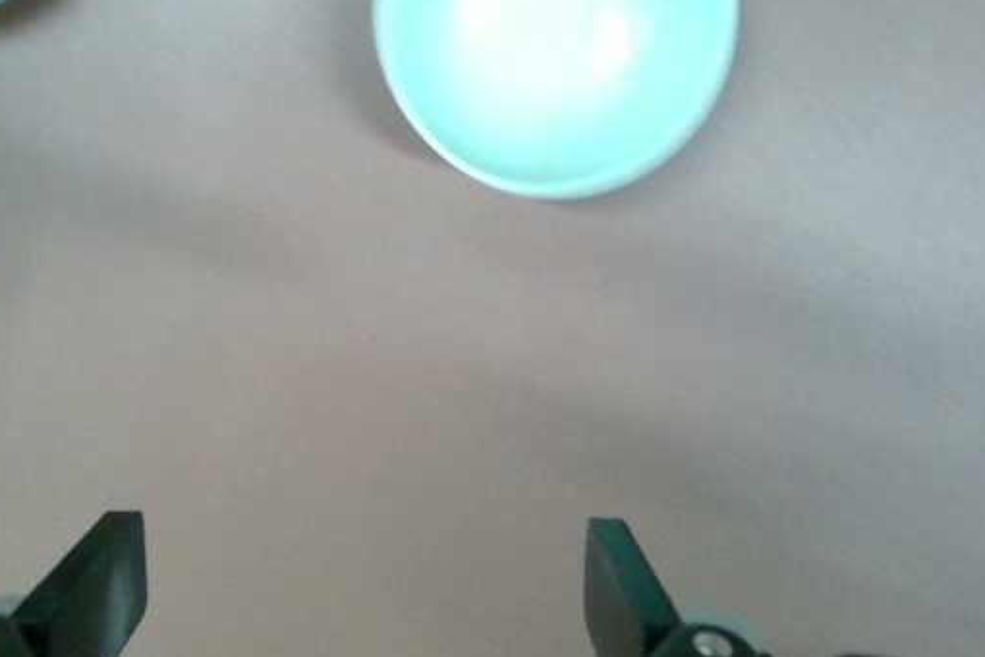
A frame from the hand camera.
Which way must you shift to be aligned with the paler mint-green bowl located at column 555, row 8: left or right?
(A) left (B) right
(B)
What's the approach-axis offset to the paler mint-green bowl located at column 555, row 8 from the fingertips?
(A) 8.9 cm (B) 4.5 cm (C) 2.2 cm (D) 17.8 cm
(D)
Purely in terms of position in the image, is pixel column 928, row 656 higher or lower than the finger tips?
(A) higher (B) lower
(B)
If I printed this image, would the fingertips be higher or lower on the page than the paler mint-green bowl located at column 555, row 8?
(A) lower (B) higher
(A)
